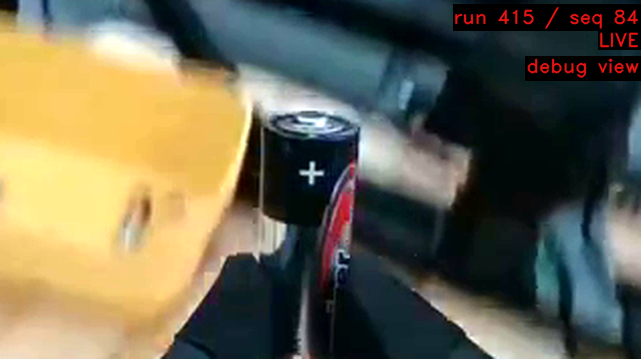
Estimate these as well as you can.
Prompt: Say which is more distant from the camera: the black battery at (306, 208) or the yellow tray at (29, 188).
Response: the yellow tray

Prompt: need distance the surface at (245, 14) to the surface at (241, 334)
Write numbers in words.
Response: seven hundred twenty-nine millimetres

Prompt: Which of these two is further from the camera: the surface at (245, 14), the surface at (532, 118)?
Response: the surface at (245, 14)

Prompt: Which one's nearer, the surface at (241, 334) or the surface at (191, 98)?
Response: the surface at (241, 334)

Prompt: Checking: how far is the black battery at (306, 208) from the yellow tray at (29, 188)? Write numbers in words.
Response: three hundred thirty-five millimetres

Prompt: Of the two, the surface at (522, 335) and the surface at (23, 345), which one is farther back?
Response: the surface at (522, 335)

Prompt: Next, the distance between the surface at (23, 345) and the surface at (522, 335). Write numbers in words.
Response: two hundred seventy-nine millimetres

